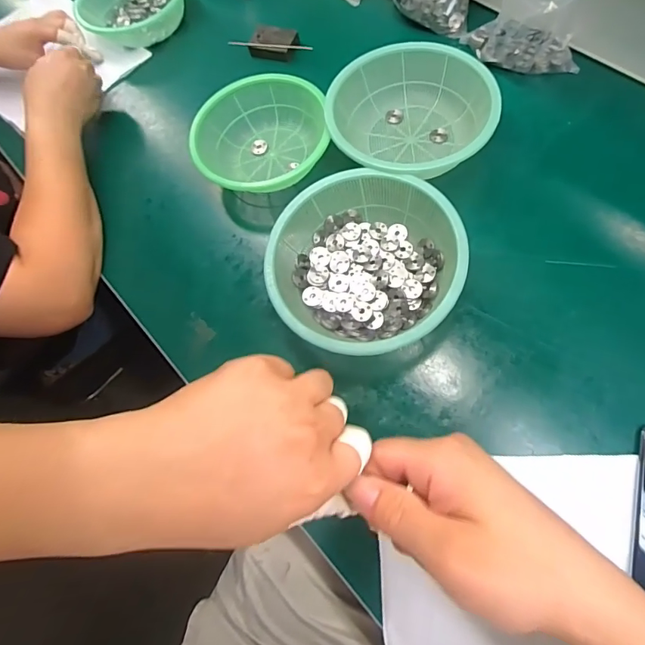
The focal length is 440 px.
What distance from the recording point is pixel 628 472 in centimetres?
36.2

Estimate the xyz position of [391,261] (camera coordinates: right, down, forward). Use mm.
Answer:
(75, -67, 453)

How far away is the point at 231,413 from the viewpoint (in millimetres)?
232

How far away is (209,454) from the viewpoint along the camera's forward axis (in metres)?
0.225

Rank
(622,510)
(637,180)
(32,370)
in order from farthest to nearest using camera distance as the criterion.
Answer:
(32,370), (637,180), (622,510)

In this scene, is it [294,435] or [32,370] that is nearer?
[294,435]

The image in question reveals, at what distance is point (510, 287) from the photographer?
16.83 inches

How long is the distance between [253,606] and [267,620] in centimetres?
1.9

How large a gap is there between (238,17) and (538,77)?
48.3cm

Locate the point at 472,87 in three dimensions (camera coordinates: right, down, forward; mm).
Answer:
(175, -274, 460)

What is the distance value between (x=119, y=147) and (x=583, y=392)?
0.609m

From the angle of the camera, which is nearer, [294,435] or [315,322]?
[294,435]

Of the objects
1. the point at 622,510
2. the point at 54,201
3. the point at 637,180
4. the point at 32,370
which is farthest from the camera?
the point at 32,370

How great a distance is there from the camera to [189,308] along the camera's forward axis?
0.508 meters

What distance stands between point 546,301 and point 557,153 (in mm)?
187

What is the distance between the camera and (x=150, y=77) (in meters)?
0.655

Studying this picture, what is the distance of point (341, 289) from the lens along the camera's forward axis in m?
0.449

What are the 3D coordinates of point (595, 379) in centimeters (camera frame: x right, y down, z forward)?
(25.0, 4.9, 38.7)

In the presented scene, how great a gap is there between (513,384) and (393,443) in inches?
7.74

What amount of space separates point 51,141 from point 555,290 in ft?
1.903

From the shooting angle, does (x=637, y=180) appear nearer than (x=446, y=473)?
No

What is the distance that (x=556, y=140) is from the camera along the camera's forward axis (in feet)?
1.519

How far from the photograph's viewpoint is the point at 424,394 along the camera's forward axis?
417mm
